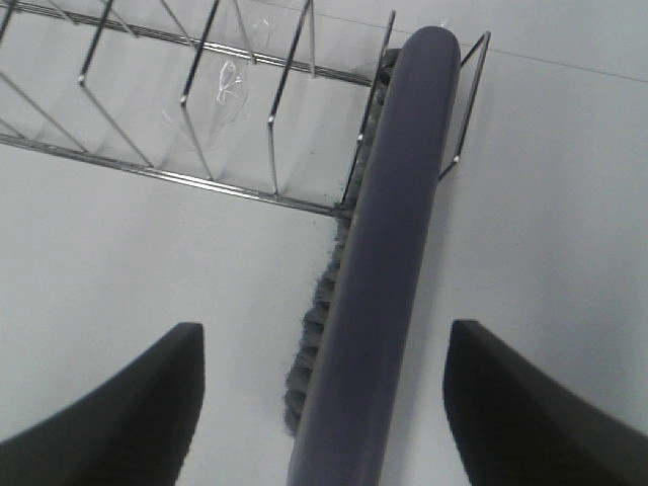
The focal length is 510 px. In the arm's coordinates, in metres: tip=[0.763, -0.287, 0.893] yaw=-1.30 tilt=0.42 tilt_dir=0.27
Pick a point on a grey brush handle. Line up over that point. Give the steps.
Grey brush handle: at (340, 440)
Where the gripper would land: (317, 296)
Gap right in the image ≈ 0.008 m
Gap up in the image ≈ -0.045 m
Image right, in the arm's axes = (cos(yaw), sin(yaw)) = (cos(-1.30), sin(-1.30)) = (0.267, -0.964)
Image up, in the arm's axes = (-sin(yaw), cos(yaw)) = (0.964, 0.267)
Move = gap right × image right + gap up × image up = 0.008 × (0.267, -0.964) + (-0.045) × (0.964, 0.267) = (-0.041, -0.020) m
Goal = tip + move = (0.763, -0.287) + (-0.041, -0.020) = (0.722, -0.307) m
Length of the move = √((-0.041)² + (-0.020)²) = 0.046 m
Lined up already (within 0.02 m)? 0.046 ≥ 0.02, so no
